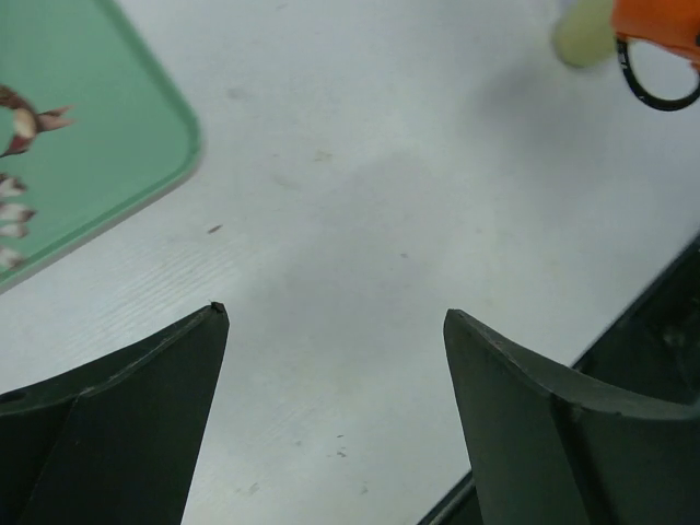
closest to lens, the point at x=152, y=349 or the point at x=629, y=256:
the point at x=152, y=349
closest to lens, the point at x=547, y=493 or the point at x=537, y=55:
the point at x=547, y=493
closest to lens, the point at x=592, y=100 or the point at x=358, y=226:
the point at x=358, y=226
viewer distance to the point at x=238, y=480:
14.7 inches
the point at x=152, y=349 ↔ the point at x=358, y=226 distance:
13.1 inches
true distance the point at x=629, y=256 to the point at x=537, y=55:
10.6 inches
the point at x=238, y=480 to the point at x=547, y=493 dist:
14.1 inches
